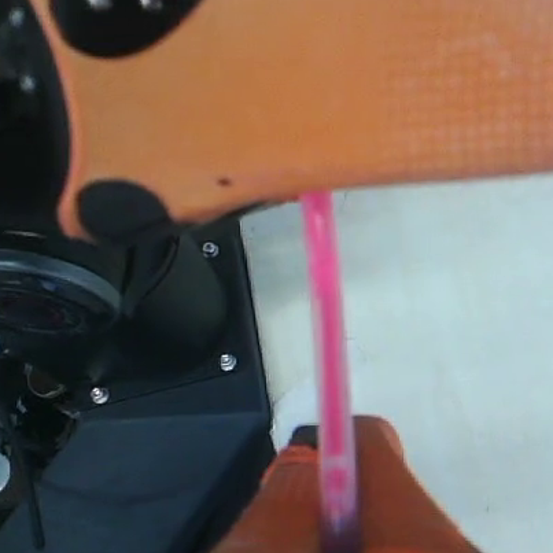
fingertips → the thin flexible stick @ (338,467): 29 mm
